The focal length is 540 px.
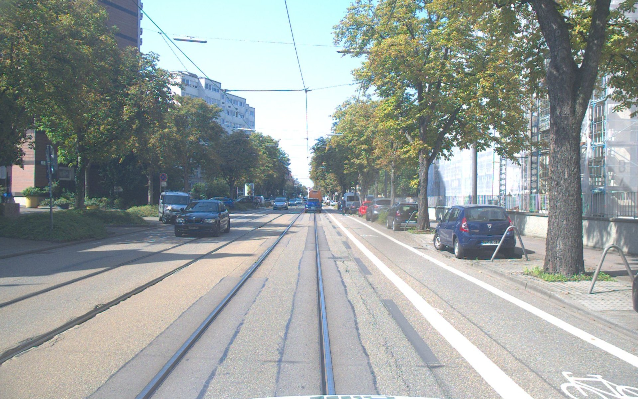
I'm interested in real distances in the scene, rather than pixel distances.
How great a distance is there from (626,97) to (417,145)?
1169cm

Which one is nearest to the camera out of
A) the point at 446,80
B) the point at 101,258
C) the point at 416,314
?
the point at 416,314

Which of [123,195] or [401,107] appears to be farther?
[123,195]

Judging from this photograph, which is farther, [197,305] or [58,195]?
[58,195]

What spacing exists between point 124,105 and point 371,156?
2198cm

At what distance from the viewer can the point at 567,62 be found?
10.7 m

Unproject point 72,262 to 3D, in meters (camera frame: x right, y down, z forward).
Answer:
(-6.22, 1.55, 13.29)

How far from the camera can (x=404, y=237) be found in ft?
80.2

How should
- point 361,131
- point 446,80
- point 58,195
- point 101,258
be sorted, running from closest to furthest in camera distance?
point 101,258
point 446,80
point 361,131
point 58,195

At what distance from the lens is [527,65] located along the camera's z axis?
43.2 feet

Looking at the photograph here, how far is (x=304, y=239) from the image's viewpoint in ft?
69.6

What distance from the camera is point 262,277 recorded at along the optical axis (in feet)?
35.6

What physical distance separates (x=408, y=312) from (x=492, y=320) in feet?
3.67

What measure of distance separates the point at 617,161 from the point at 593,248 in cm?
1149

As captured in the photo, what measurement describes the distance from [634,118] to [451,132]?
1229 cm

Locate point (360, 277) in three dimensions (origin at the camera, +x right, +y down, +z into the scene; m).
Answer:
(0.75, 1.59, 11.01)

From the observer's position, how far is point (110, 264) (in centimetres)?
1278

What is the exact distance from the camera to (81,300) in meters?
8.05

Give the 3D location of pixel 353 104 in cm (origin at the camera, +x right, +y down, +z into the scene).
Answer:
(301, -917, 5615)

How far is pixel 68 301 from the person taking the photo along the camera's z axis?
8080 millimetres

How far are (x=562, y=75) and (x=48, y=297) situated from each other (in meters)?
10.2

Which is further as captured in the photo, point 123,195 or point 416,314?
point 123,195

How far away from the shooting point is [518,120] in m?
22.4
